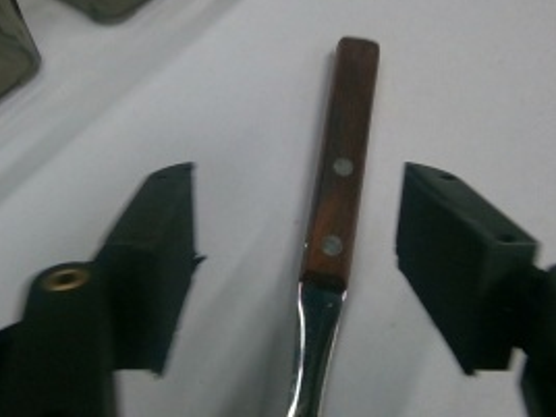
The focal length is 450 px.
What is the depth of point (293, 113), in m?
0.16
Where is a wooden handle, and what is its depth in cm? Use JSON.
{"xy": [347, 121], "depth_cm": 14.9}
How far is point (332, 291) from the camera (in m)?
0.12
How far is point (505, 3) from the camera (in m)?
0.20
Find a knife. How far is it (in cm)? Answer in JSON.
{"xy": [322, 274], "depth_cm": 12.1}
